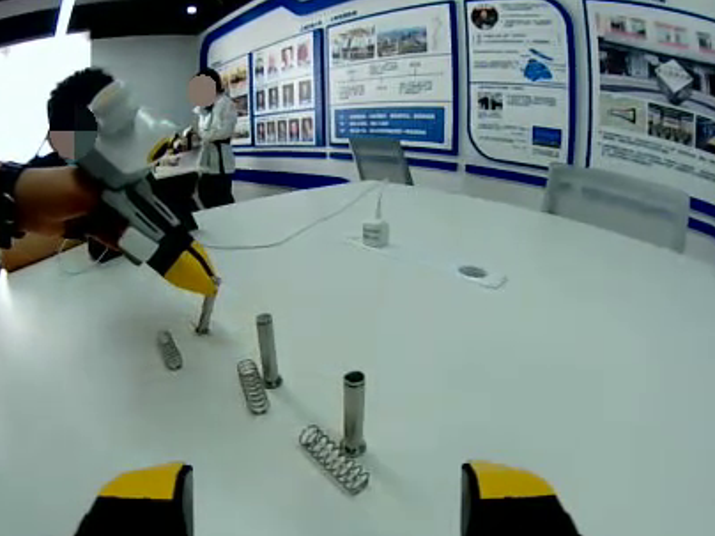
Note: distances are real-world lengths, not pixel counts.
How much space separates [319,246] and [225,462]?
1.377 ft

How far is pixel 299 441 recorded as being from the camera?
20.8 cm

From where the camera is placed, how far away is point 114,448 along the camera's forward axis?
0.186 meters

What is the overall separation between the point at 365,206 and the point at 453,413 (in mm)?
693

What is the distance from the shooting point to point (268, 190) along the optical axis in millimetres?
3725

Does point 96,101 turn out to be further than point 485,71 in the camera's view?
No

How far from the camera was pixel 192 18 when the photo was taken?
3.654 metres

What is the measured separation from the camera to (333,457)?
0.194 m

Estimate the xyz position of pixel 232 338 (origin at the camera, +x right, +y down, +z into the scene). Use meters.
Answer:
(-0.115, 0.065, 0.326)

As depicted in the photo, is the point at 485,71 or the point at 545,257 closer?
the point at 545,257

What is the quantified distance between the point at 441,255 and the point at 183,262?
38.6 centimetres

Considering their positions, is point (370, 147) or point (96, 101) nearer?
point (96, 101)

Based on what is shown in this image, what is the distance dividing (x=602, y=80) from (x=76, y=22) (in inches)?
191.87

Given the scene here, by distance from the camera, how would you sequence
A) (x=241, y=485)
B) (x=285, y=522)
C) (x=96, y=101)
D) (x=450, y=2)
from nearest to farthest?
(x=285, y=522)
(x=241, y=485)
(x=96, y=101)
(x=450, y=2)

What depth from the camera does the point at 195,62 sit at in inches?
156.97

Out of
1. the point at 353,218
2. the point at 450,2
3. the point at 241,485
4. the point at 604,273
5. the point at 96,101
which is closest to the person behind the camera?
the point at 241,485

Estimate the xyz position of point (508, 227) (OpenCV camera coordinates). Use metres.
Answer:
(0.322, -0.089, 0.746)

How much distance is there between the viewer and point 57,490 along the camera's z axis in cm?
14.1

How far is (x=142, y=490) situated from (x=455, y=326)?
0.321 metres

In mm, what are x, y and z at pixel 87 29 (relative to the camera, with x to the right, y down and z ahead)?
(-2986, -2855, 2769)

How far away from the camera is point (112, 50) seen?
312.6 centimetres

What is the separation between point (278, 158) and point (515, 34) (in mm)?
2443

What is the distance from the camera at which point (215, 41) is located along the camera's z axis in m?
3.713
